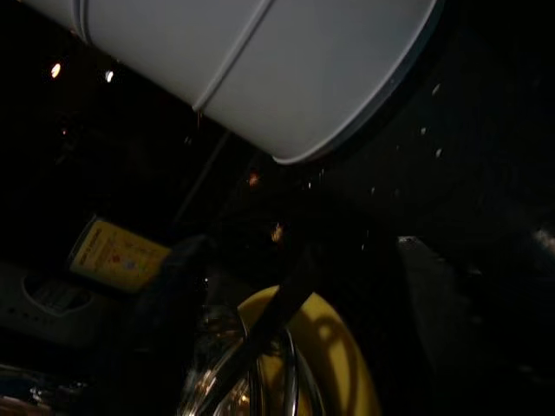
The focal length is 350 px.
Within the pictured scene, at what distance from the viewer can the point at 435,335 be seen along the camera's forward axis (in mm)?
74

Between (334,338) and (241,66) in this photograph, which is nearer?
(334,338)

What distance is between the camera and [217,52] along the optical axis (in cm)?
23.8

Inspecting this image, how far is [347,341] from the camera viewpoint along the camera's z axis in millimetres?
169

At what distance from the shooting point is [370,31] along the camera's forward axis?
0.780ft

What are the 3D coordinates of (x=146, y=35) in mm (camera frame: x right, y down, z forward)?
(-91, -114, 235)

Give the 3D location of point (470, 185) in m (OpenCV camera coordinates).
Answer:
(0.082, -0.009, 0.154)

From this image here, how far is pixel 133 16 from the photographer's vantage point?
0.227 metres

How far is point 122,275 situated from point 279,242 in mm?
238

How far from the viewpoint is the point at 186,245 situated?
100mm

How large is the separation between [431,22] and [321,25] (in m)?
0.071

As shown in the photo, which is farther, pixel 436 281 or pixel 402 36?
pixel 402 36

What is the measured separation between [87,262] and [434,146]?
388 mm

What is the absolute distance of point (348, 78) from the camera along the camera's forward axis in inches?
9.87

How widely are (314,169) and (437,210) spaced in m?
0.130

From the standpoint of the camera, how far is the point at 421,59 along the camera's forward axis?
0.230 m

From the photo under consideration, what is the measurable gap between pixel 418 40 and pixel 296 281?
0.206 m

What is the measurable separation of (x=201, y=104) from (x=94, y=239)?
0.238 metres

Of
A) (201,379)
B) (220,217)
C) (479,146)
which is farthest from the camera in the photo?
(220,217)

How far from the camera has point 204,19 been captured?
8.88 inches

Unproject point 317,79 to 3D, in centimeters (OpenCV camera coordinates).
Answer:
(2.5, -9.0, 25.2)

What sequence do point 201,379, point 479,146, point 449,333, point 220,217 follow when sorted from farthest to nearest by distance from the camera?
point 220,217 > point 201,379 > point 479,146 > point 449,333

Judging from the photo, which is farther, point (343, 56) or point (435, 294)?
point (343, 56)
